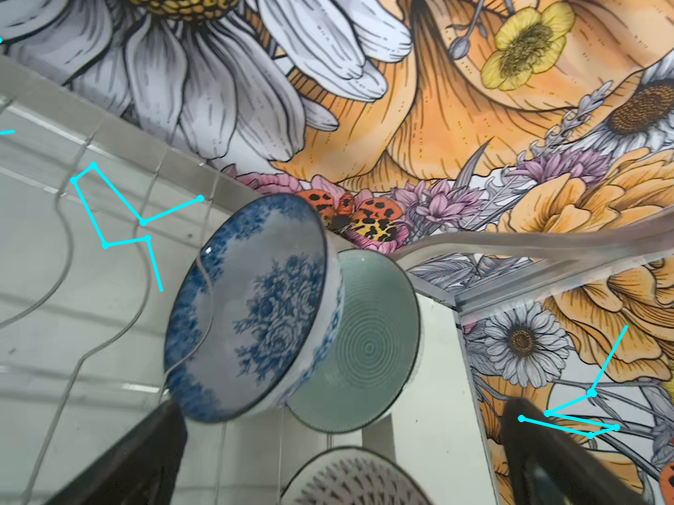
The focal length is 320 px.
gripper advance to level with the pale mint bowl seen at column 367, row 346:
3.8 in
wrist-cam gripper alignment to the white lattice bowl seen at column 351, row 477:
right 0.2 in and down 4.4 in
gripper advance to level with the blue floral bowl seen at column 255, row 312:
4.0 in
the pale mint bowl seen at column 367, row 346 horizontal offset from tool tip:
right 0.7 in
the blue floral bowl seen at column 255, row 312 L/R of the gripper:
left
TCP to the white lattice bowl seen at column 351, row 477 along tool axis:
1.8 in
